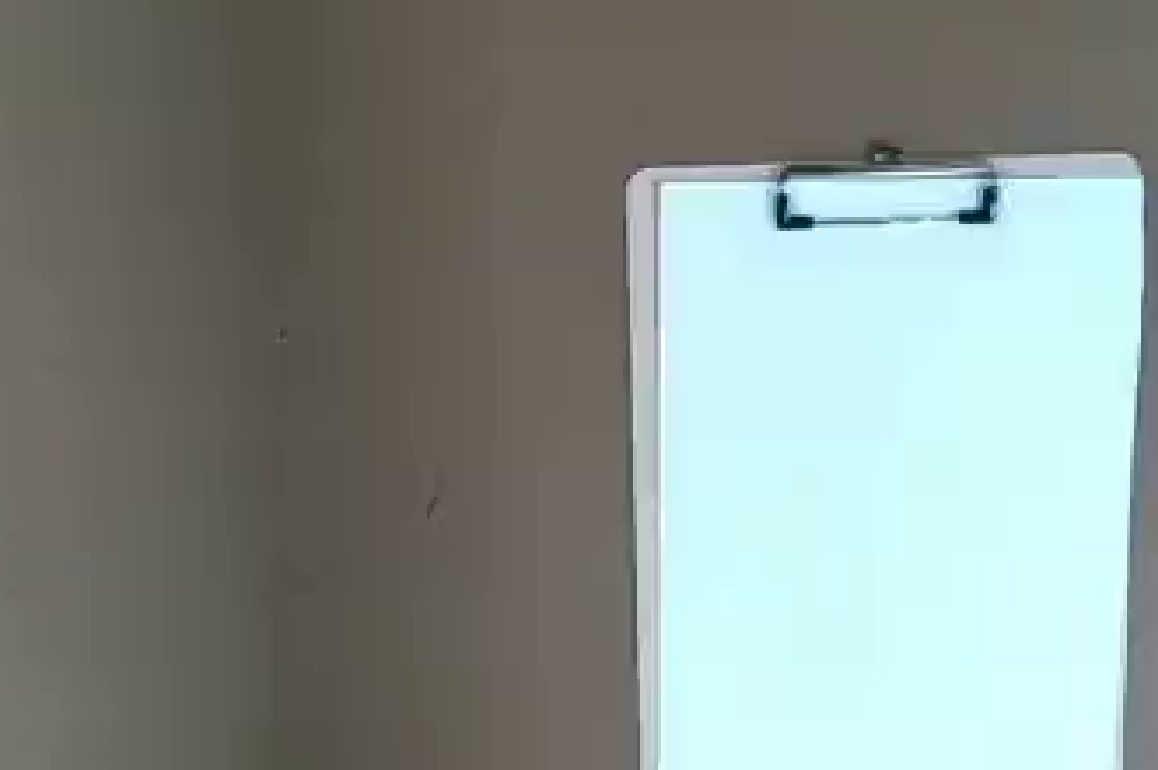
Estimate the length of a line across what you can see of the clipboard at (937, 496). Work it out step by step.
Actual size ≈ 22.3 cm
Endpoints: (634, 503), (1130, 492)
Size in the image = √((1130 - 634)² + (503 - 492)²) = 496 px
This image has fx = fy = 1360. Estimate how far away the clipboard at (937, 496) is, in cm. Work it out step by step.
Depth = focal length · actual size / size in the image = 1360 · 22.3 / 496 = 61.1 cm
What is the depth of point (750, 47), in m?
0.579
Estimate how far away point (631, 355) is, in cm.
59.9
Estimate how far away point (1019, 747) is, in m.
0.623
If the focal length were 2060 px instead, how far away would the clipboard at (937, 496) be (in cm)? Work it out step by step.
Depth = focal length · actual size / size in the image = 2060 · 22.3 / 496 = 92.6 cm
